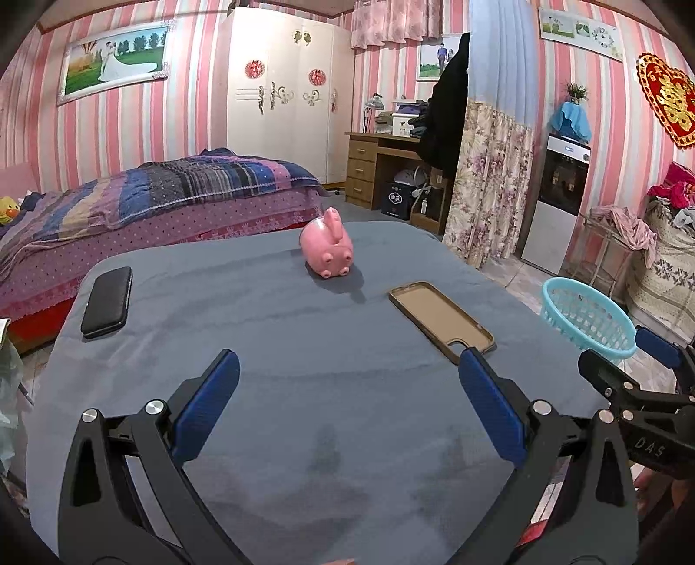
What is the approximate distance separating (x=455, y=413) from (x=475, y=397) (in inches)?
5.95

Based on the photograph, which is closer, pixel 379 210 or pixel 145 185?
pixel 145 185

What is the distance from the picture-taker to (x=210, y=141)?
2459 mm

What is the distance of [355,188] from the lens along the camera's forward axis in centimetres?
258.2

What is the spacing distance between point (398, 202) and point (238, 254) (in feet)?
6.86

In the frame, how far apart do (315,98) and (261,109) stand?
67.0 centimetres

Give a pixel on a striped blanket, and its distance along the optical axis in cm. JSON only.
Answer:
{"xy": [151, 195], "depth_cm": 87.9}

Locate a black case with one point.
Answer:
(107, 301)

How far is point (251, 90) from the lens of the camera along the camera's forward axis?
2.01 meters

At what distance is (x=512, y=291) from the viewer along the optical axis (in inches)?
53.58

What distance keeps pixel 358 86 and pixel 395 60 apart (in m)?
0.64

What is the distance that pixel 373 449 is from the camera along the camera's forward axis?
0.18 meters

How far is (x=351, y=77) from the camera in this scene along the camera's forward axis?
8.630 ft

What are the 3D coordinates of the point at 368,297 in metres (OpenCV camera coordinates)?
(0.029, 0.028, 0.367)

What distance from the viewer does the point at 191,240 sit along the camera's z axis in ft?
3.36

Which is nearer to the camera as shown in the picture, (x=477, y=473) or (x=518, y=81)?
(x=477, y=473)

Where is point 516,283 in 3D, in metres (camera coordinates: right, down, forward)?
(1.064, 0.044, 1.452)

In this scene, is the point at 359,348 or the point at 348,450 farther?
the point at 359,348

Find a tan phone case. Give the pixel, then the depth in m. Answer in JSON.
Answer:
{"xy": [441, 319], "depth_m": 0.328}

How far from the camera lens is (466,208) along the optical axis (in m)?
1.17
